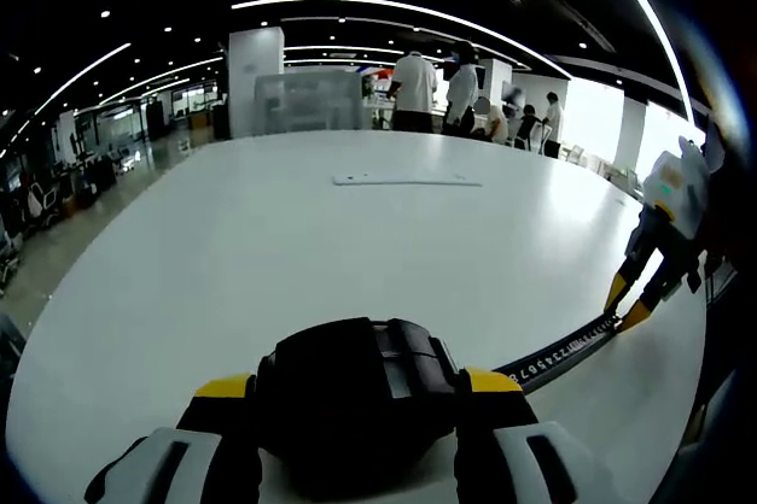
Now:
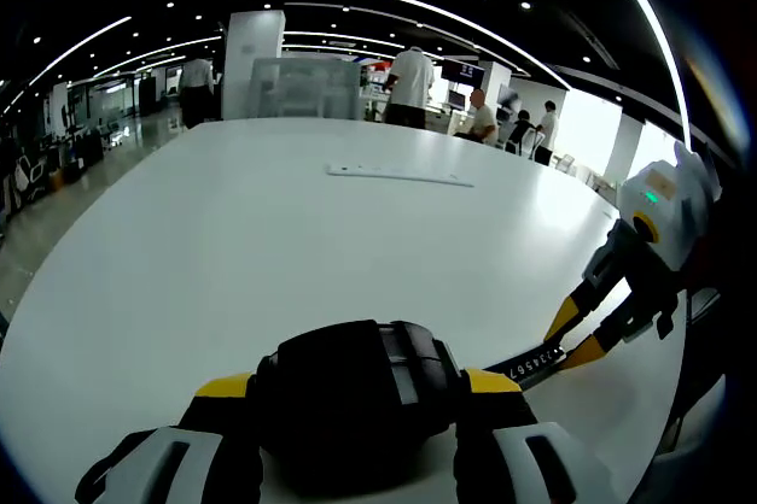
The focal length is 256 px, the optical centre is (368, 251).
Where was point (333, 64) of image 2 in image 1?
[335, 76]
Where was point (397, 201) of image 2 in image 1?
[406, 206]
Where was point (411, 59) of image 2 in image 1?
[411, 64]
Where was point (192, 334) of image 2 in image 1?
[202, 349]
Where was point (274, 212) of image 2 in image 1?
[282, 226]
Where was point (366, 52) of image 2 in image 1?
[367, 61]
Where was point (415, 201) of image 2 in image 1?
[425, 205]
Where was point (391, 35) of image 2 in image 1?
[390, 42]
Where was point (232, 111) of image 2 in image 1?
[240, 130]
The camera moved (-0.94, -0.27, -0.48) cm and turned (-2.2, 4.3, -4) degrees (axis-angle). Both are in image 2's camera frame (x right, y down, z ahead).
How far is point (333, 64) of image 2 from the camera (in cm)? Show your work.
Match in image 1: (335, 76)
Lens distortion: too large to triangulate
Estimated depth ≈ 86.1 cm
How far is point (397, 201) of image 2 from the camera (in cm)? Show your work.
Match in image 1: (406, 206)
Lens distortion: small
Without the rotation = (406, 206) rotated by (2.2, -4.3, 4) degrees = (390, 198)
Parallax in x = 390 − 397 = -7 px, too small to triangulate
Estimated depth ≈ 35.6 cm
